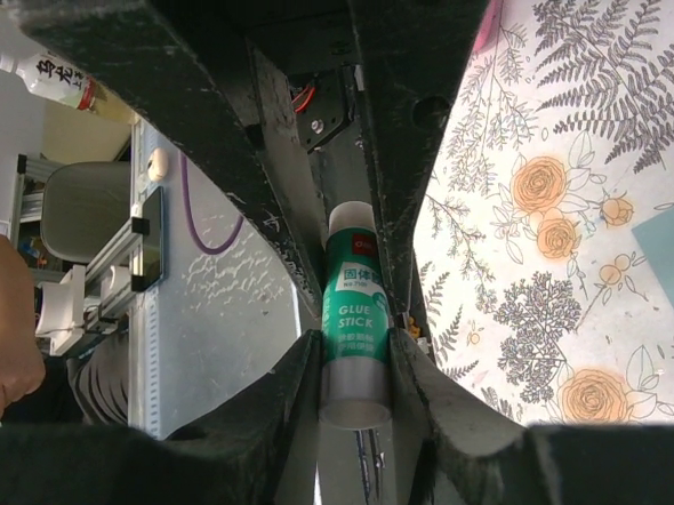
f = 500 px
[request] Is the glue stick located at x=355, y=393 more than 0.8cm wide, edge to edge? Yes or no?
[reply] Yes.
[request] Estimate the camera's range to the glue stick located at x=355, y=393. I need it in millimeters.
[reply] 119mm.
